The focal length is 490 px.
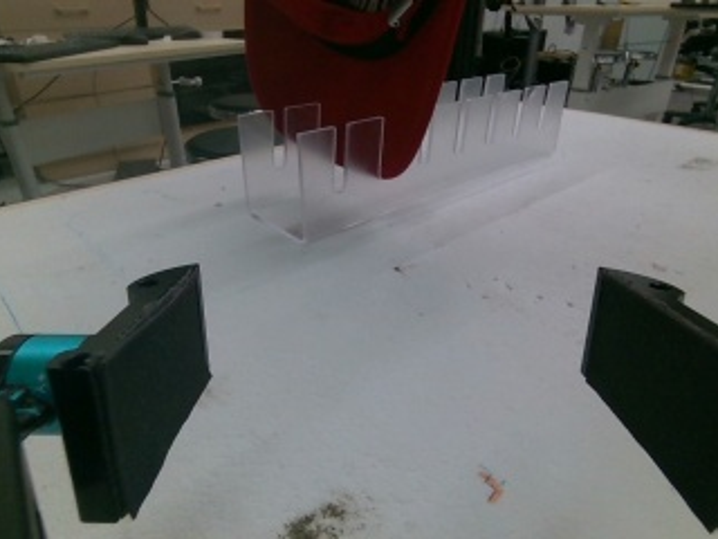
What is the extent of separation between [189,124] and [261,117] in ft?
7.385

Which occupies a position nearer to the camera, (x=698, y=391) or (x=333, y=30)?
(x=698, y=391)

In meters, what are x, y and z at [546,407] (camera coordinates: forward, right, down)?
(0.184, 0.070, 0.052)

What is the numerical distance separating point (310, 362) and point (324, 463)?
0.051m

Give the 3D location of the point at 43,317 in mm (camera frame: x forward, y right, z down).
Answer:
(230, -152, 23)

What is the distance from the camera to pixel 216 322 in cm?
22.9

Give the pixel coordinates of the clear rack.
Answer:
[364, 205]

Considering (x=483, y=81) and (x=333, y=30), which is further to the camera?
(x=483, y=81)

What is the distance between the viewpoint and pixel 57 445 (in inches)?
6.50

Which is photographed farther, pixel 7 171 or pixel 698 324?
pixel 7 171

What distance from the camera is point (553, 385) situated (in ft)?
0.640

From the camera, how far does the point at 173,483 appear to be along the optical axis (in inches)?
6.02

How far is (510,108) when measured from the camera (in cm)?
39.0

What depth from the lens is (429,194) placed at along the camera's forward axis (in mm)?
364

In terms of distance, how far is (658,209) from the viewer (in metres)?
0.356

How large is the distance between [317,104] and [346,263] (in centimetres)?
11.6

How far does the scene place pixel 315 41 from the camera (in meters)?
0.306

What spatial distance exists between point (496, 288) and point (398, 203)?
0.376ft
